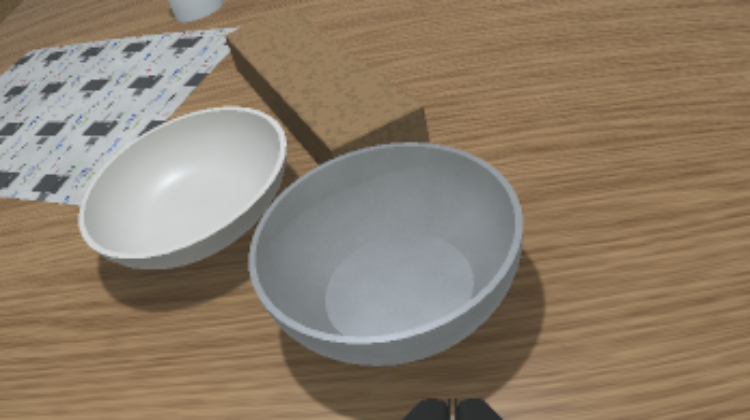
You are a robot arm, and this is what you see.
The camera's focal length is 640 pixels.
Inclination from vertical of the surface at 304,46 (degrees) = 90
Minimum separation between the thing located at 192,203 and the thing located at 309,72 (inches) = 0.4
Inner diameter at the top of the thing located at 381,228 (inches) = 3.8
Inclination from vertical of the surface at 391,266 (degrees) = 90
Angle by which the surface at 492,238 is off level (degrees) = 54
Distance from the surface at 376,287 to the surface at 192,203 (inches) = 4.8
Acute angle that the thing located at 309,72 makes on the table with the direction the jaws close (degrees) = 56
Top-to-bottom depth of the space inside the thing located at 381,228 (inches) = 1.3
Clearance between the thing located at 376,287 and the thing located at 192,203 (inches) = 0.6
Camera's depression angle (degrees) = 41
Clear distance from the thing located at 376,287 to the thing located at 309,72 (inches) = 0.7
